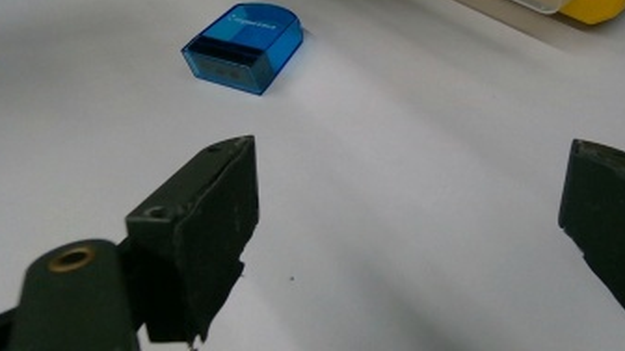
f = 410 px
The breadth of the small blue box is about 0.062 m.
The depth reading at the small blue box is 0.228 m.
